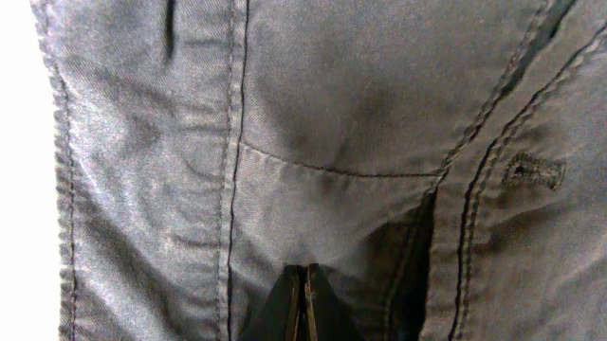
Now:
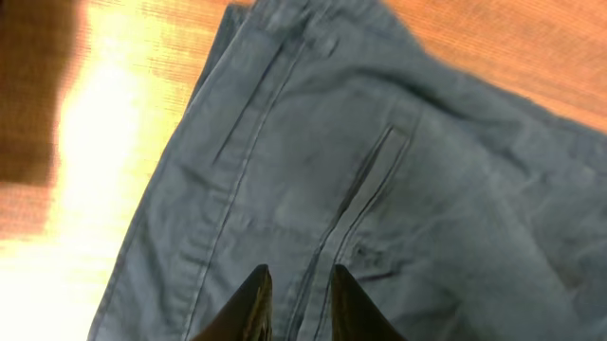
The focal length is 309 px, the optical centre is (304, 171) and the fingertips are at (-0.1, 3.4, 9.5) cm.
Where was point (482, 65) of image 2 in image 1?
out of view
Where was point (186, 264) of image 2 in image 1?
[191, 252]
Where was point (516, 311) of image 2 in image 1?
out of view
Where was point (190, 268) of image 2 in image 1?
[199, 256]
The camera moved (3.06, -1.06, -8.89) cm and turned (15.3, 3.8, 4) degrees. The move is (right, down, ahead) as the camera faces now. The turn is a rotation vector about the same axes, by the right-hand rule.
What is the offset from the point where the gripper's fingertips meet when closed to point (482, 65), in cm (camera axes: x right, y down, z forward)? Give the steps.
In image 1: out of view, so can't triangulate
Depth by eye ≈ 20.5 cm
Right of the camera ≈ 12.0 cm
Down from the camera ≈ -7.1 cm
Offset = (right, down, depth) − fingertips = (12.0, -7.1, 20.5) − (-0.1, 3.4, 9.5) = (12.1, -10.5, 11.0) cm
Would closing now pinch that exact spot? no
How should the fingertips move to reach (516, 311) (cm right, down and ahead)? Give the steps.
In image 1: out of view, so can't triangulate
Depth by eye ≈ 22.8 cm
Right of the camera ≈ 15.9 cm
Down from the camera ≈ 10.5 cm
Offset = (right, down, depth) − fingertips = (15.9, 10.5, 22.8) − (-0.1, 3.4, 9.5) = (16.0, 7.1, 13.3) cm
Would closing now pinch that exact spot? no
